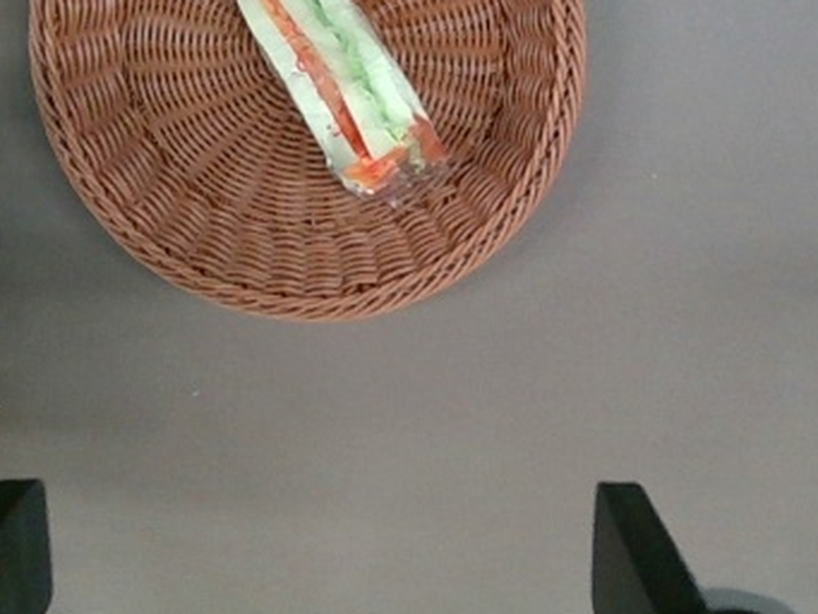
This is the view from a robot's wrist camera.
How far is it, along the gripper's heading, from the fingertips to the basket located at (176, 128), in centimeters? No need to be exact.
39 centimeters more.
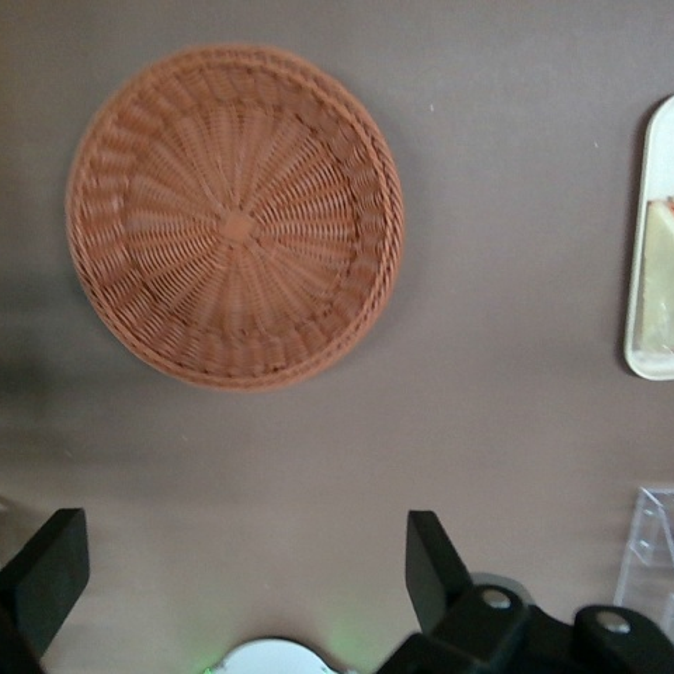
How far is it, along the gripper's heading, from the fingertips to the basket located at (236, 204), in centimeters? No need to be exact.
36 centimeters more.
